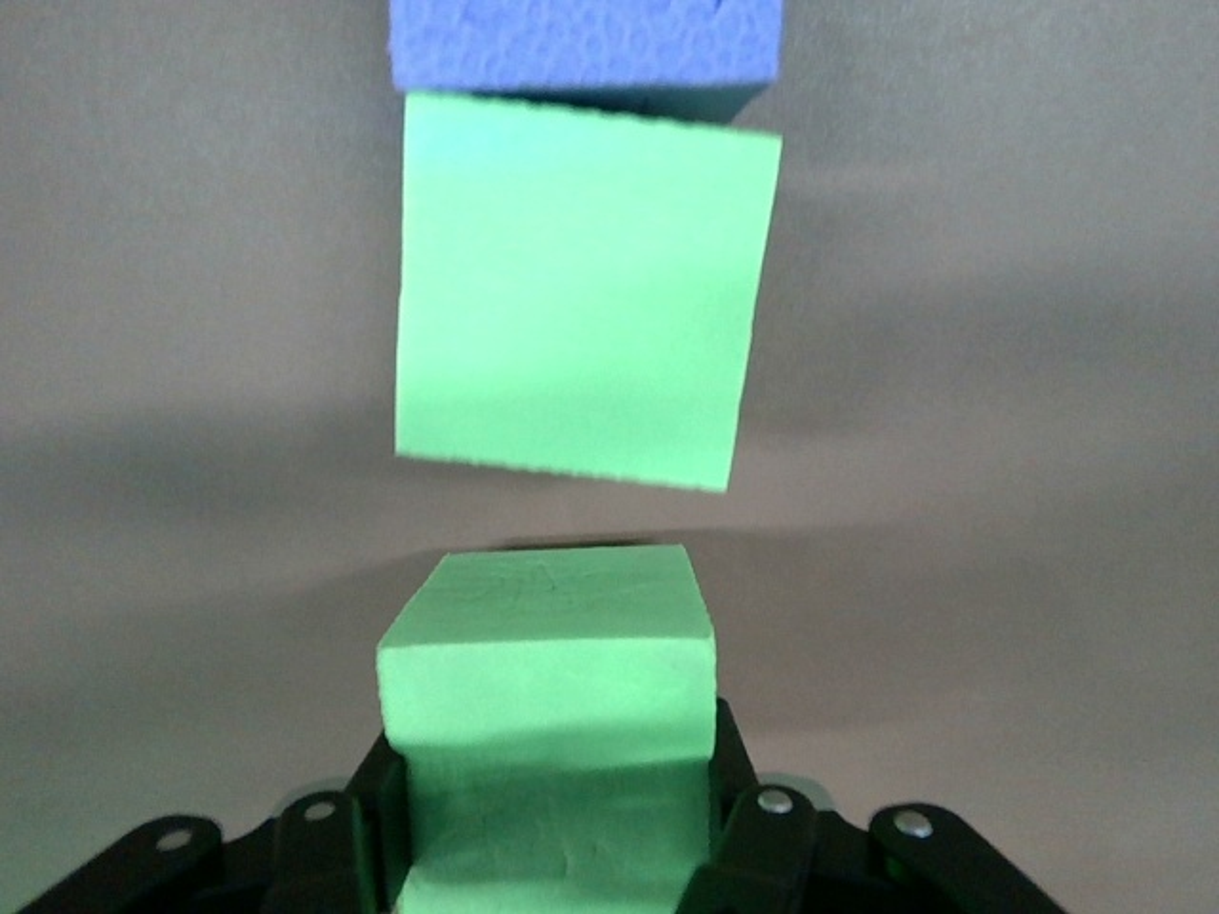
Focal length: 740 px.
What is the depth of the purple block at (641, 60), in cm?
11.8
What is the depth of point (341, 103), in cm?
16.8
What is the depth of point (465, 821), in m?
0.122
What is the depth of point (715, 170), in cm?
12.5
